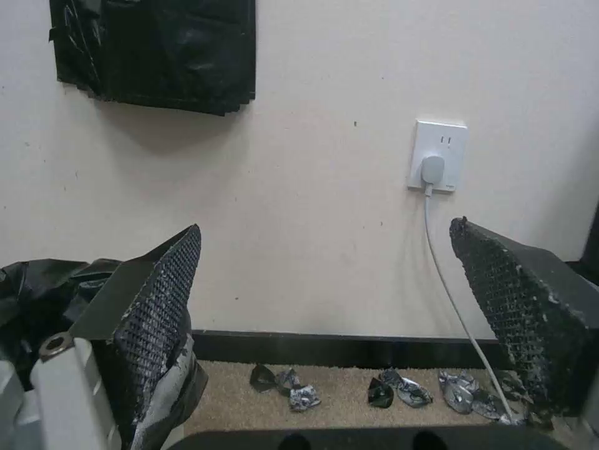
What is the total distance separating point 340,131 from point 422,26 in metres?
0.17

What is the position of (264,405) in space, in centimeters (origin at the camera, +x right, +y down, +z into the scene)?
(-6.4, 24.7, 54.2)

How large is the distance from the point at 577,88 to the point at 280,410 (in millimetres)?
665

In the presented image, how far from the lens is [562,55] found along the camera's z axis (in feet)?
1.62

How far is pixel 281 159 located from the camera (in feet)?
1.76

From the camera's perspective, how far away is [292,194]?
0.55 meters

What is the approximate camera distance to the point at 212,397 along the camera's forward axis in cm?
55.4

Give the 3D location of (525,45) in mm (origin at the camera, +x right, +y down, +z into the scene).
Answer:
(369, -219, 485)

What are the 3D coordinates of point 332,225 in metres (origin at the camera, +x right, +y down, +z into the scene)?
(0.060, 0.003, 0.568)

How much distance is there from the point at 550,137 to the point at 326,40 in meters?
0.42

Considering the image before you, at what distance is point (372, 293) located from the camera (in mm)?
596

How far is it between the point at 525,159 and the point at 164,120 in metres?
0.65

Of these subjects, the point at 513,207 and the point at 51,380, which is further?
the point at 513,207

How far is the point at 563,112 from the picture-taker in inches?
20.49

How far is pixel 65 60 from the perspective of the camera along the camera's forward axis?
469 mm

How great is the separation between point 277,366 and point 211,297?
170 mm

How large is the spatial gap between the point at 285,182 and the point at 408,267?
0.27 m

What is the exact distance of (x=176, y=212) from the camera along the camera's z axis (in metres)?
0.56

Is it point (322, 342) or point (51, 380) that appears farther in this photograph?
point (322, 342)

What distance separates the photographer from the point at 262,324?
62.0 centimetres
